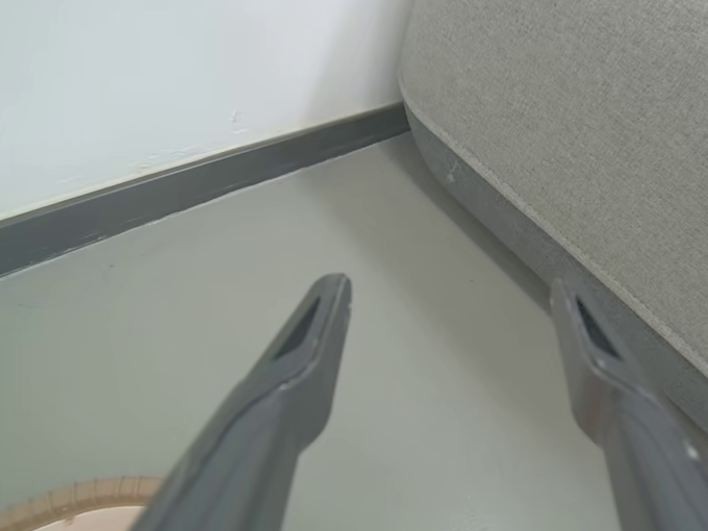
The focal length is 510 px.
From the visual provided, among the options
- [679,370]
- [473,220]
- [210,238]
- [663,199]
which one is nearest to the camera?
[663,199]

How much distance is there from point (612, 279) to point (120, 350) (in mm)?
384

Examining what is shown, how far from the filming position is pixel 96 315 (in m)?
0.43

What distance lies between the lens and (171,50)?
393 mm

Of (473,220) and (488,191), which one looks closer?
(488,191)

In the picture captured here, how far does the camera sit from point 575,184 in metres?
0.36

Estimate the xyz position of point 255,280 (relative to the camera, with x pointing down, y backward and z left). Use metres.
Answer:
(0.014, -0.471, 0.084)

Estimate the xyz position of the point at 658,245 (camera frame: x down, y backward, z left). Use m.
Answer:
(-0.015, -0.330, -0.217)

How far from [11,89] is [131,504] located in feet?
0.90

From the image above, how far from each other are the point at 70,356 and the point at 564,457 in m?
0.40

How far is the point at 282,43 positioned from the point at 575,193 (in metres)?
0.28

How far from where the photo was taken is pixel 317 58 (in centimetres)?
48.0

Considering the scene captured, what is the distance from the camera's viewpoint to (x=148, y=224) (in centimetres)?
49.1

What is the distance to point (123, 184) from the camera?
45.2cm

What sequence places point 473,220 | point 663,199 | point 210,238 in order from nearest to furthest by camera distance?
point 663,199, point 210,238, point 473,220

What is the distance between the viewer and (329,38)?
470 millimetres

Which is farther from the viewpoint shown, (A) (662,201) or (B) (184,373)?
(B) (184,373)

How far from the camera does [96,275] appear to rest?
451mm

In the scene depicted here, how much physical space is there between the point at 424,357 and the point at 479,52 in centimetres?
26.0

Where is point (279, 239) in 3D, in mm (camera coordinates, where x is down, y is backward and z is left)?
(-24, -502, 68)

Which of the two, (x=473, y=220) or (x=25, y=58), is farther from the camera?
(x=473, y=220)

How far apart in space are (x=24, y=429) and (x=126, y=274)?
0.14 meters

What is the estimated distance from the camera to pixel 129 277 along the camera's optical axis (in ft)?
1.49
